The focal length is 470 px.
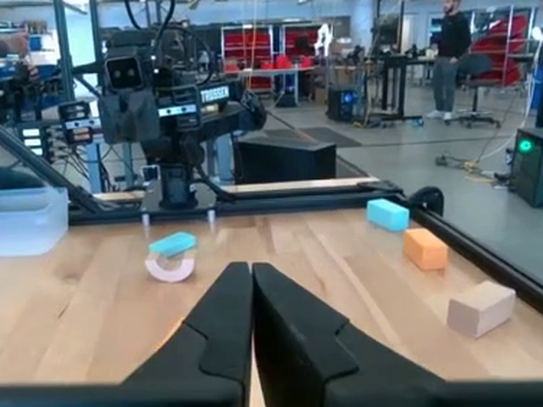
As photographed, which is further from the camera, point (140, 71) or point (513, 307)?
point (140, 71)

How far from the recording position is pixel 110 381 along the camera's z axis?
1.235 feet

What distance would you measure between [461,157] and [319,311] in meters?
4.728

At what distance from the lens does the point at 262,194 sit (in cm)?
83.5

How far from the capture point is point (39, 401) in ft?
0.108

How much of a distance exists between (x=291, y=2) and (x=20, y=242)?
455.8 centimetres

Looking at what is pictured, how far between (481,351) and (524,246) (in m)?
2.681

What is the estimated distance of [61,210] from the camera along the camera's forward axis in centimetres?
68.8

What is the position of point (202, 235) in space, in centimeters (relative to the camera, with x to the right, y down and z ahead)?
(-10.6, 4.8, 70.3)

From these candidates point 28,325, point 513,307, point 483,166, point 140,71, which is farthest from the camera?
point 483,166

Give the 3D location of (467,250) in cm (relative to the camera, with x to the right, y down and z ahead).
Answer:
(24.3, 6.0, 62.1)

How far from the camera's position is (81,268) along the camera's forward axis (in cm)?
59.1

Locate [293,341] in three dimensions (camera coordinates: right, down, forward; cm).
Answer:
(0.3, 2.3, 7.8)

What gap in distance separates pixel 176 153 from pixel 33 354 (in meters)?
0.391

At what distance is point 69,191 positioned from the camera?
738 mm

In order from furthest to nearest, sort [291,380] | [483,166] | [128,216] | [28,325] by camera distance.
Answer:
[483,166]
[128,216]
[28,325]
[291,380]

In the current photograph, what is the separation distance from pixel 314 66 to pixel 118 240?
14.904ft

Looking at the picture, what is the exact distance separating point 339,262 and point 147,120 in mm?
302

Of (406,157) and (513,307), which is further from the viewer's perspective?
(406,157)

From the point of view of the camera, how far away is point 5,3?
3768mm

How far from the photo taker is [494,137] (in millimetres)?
4963

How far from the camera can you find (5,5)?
12.379 ft

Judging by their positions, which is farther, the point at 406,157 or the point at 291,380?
the point at 406,157
